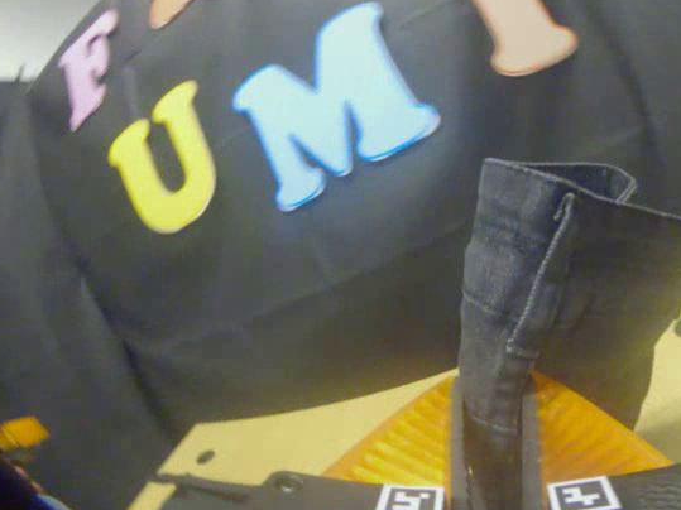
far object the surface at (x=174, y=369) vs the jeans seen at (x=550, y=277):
surface at (x=174, y=369)
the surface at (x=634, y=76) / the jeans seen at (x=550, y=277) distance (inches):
25.8
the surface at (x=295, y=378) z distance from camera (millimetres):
800
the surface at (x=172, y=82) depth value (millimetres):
742
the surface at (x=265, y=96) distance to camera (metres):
0.669
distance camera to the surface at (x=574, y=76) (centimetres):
51.9
